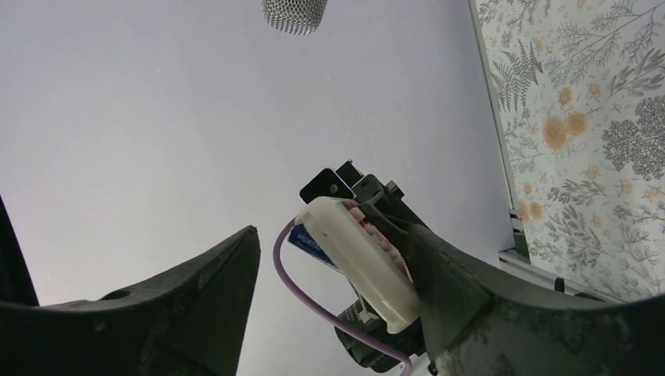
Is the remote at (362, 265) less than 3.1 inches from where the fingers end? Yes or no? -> yes
